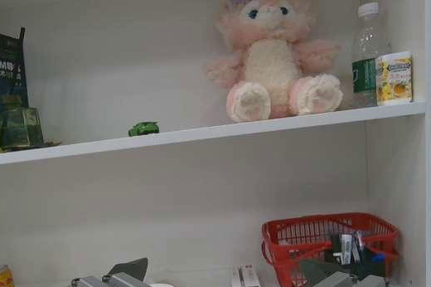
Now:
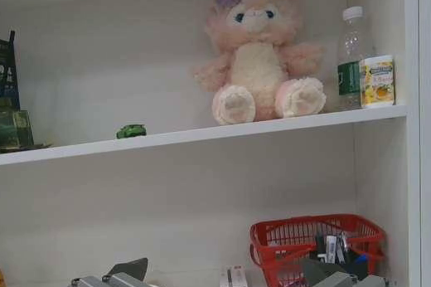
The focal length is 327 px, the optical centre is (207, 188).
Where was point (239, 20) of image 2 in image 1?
[252, 16]
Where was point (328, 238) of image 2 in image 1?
[343, 237]
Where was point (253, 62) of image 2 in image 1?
[267, 59]
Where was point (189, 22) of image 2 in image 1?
[200, 19]
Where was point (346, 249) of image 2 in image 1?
[362, 248]
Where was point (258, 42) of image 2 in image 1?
[272, 39]
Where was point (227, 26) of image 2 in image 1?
[240, 22]
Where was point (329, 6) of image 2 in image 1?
[342, 2]
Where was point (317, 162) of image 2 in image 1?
[328, 160]
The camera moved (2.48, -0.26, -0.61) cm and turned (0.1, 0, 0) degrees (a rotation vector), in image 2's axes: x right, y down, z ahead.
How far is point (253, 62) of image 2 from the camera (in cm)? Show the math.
Same point in image 1: (267, 59)
Lens distortion: small
Corrected for the turn = (267, 59) rotated by (-0.1, 0, 0) degrees = (267, 60)
Disparity in x = 267 - 253 = 14 px
Pixels from centre = 267 - 207 = 60 px
Depth = (focal length * move right - pixels from centre * move ahead) / disparity = (327 * 2.48 - 60 * (-0.61)) / 14 = (810.96 - (-36.6)) / 14 = 847.56 / 14 = 60.5 cm
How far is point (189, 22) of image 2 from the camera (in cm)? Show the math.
Same point in image 1: (200, 19)
Lens distortion: small
Corrected for the turn = (200, 19) rotated by (-0.1, 0, 0) degrees = (200, 20)
Disparity in x = 200 - 189 = 11 px
Pixels from centre = 200 - 207 = -7 px
Depth = (focal length * move right - pixels from centre * move ahead) / disparity = (327 * 2.48 - (-7) * (-0.61)) / 11 = (810.96 - 4.27) / 11 = 806.69 / 11 = 73.3 cm
